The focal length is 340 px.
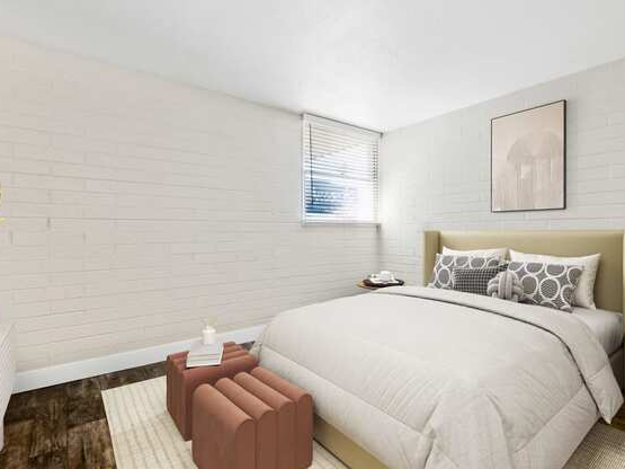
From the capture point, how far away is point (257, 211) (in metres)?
3.67

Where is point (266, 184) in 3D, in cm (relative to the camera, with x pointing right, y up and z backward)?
(-50, 54, -373)

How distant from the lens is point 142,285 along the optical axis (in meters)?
2.99

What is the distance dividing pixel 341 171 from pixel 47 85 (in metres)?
2.93

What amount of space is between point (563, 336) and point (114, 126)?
3.46 meters

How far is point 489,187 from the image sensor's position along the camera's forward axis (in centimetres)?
347

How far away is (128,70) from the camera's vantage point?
294 centimetres

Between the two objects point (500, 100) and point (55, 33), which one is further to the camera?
point (500, 100)

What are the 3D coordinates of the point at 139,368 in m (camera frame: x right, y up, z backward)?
(-1.45, -1.12, -2.92)

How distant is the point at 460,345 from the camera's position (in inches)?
61.9

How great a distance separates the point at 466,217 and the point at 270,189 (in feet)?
7.08

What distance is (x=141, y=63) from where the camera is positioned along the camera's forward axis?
284 cm

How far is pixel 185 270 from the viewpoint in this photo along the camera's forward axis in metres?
3.21

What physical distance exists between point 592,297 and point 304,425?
2488mm

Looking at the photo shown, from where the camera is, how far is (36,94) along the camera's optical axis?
2581mm

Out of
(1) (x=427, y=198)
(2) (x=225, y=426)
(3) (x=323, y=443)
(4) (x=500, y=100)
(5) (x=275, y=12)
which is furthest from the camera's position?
(1) (x=427, y=198)

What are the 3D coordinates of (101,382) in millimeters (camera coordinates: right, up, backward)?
(-1597, -1126, -2655)

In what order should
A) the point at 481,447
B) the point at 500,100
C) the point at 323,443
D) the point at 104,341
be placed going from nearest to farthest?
the point at 481,447 → the point at 323,443 → the point at 104,341 → the point at 500,100

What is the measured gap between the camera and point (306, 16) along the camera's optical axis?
217 centimetres

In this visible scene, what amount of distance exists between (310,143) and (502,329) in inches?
116

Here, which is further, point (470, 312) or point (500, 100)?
point (500, 100)

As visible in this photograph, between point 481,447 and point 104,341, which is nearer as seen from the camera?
point 481,447

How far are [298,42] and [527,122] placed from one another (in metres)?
2.23
